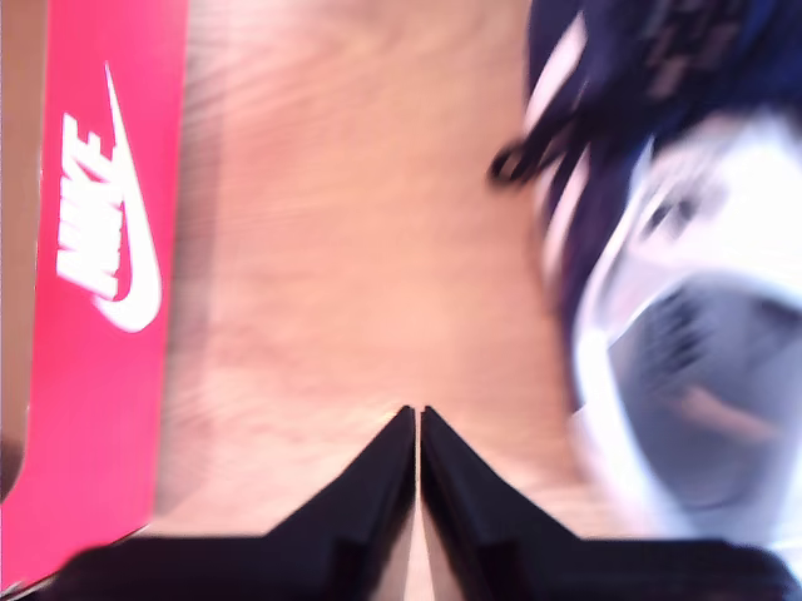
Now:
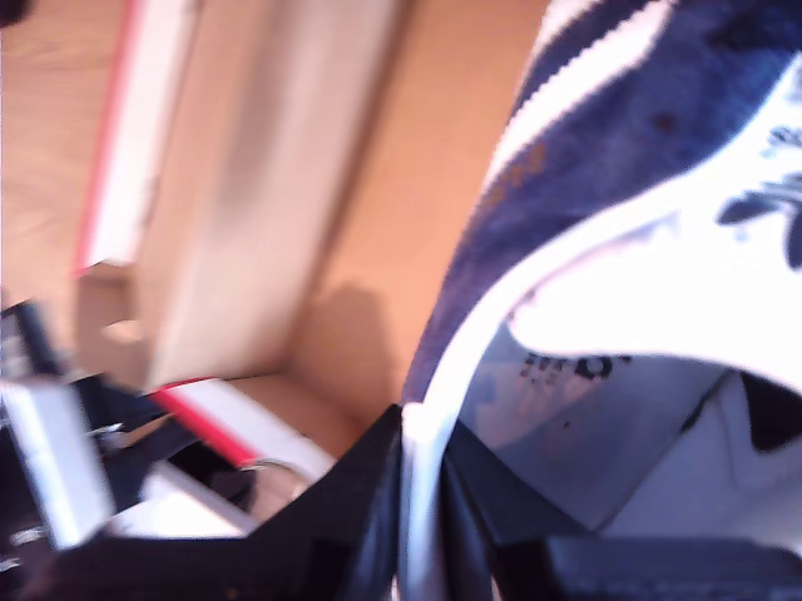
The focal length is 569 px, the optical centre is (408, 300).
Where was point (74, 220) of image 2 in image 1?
out of view
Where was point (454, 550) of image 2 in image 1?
on the gripper
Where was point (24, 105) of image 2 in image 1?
out of view
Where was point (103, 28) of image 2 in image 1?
out of view
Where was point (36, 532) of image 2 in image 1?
out of view
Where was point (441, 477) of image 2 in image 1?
on the gripper
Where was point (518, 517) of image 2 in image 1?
on the gripper
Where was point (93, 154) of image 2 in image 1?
out of view
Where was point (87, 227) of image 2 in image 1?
out of view
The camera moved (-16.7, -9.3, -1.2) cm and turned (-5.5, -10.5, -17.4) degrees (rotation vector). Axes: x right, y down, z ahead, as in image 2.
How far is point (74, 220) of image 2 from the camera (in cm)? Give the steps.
In image 1: out of view, so can't triangulate
Estimated depth ≈ 53.4 cm
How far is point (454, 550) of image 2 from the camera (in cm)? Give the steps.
In image 1: it moves with the camera, so can't triangulate
Estimated depth ≈ 10.1 cm
